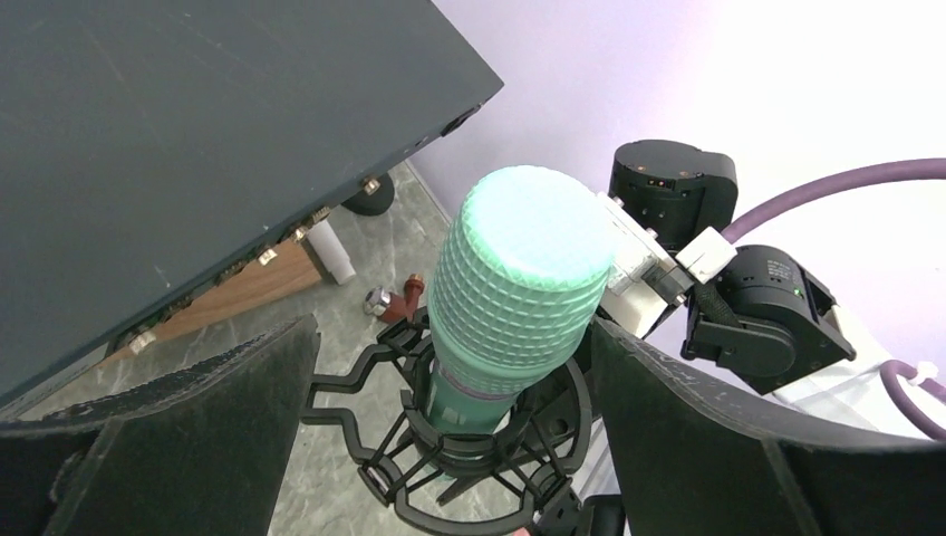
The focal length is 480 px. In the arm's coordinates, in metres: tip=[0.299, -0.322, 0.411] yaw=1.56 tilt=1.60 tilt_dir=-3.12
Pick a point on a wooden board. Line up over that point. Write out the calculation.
Wooden board: pixel (264, 284)
Spot straight below the gripper: (337, 418)
Gap right in the picture ≈ -0.012 m
Gap up in the picture ≈ 0.254 m
Picture right, in the arm's axes = (cos(yaw), sin(yaw)) = (cos(1.56), sin(1.56)) = (0.011, 1.000)
Picture up, in the arm's axes = (-sin(yaw), cos(yaw)) = (-1.000, 0.011)
Move = gap right × picture right + gap up × picture up = -0.012 × (0.011, 1.000) + 0.254 × (-1.000, 0.011) = (-0.254, -0.009) m
New position = tip + move = (0.299, -0.322) + (-0.254, -0.009) = (0.045, -0.331) m
Length of the move = √((-0.254)² + (-0.009)²) = 0.254 m
Lined up to begin with (within 0.02 m)? 0.254 ≥ 0.02, so no
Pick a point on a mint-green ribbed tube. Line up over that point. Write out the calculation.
Mint-green ribbed tube: pixel (523, 267)
Spot straight below the gripper: (337, 418)
Gap right in the picture ≈ -0.016 m, after correcting for the viewing angle (in raw pixels, the point is right of the landing spot)
Gap up in the picture ≈ -0.019 m, after correcting for the viewing angle (in raw pixels, the point is above the landing spot)
Picture right, in the arm's axes = (cos(yaw), sin(yaw)) = (cos(1.56), sin(1.56)) = (0.011, 1.000)
Picture up, in the arm's axes = (-sin(yaw), cos(yaw)) = (-1.000, 0.011)
Move = gap right × picture right + gap up × picture up = -0.016 × (0.011, 1.000) + (-0.019) × (-1.000, 0.011) = (0.019, -0.016) m
New position = tip + move = (0.299, -0.322) + (0.019, -0.016) = (0.318, -0.338) m
Length of the move = √(0.019² + (-0.016)²) = 0.025 m
Lined up to begin with (within 0.02 m)? 0.025 ≥ 0.02, so no
